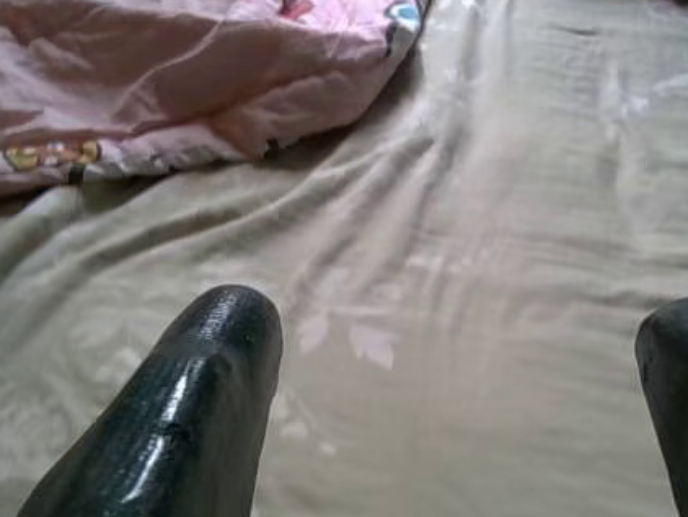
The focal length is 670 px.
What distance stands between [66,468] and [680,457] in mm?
76

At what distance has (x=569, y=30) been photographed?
816 mm

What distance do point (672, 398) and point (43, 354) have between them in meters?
0.436

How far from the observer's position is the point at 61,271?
50.8 centimetres

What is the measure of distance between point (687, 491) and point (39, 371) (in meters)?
0.429

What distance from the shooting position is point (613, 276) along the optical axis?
0.491m

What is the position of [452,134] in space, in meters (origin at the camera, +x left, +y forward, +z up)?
(-0.107, 0.643, 0.121)

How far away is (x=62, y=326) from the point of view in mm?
466

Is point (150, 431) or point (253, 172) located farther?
point (253, 172)

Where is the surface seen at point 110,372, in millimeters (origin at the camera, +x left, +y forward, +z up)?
(149, 435, -74)

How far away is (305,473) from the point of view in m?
0.372

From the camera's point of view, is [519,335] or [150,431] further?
[519,335]

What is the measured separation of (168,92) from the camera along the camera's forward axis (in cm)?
62.4

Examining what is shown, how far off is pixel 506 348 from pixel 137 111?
1.301 ft

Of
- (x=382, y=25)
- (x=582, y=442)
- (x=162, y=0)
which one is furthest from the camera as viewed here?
(x=162, y=0)

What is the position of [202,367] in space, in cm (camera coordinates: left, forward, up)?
(1.6, 7.5, -1.2)

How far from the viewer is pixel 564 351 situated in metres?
0.435

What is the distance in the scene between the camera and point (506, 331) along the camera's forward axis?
0.452m

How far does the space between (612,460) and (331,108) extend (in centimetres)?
40.7

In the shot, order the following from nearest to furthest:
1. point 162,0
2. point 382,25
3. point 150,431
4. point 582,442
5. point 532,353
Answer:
point 150,431 < point 582,442 < point 532,353 < point 382,25 < point 162,0

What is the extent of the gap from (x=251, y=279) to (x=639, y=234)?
320mm

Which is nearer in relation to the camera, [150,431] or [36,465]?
[150,431]

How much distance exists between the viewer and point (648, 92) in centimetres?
70.6
